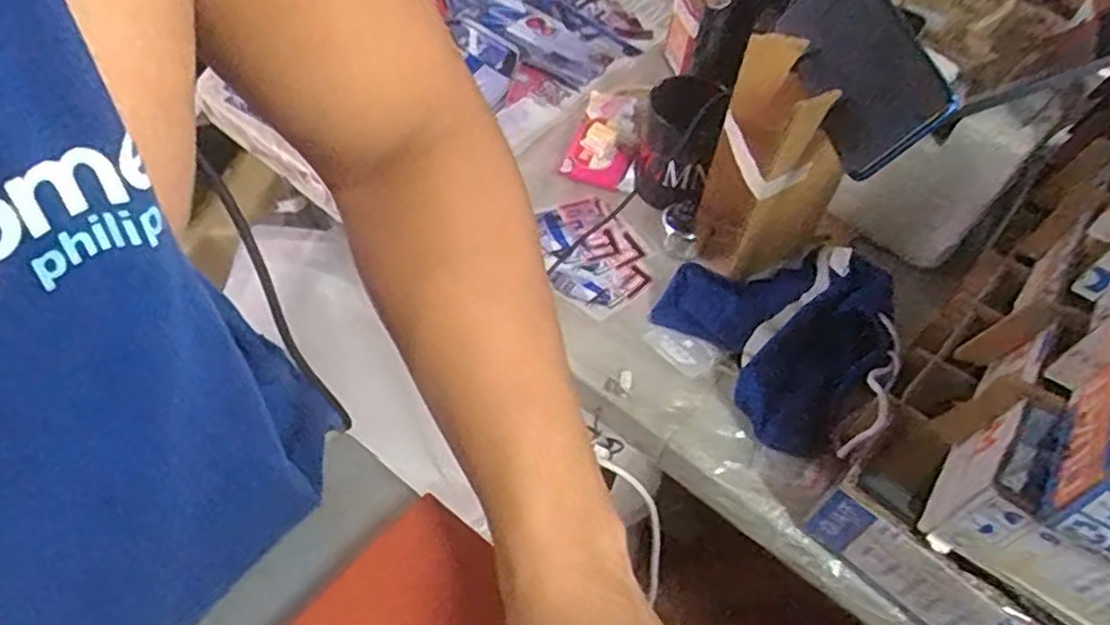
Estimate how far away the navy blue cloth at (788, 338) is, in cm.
57.2
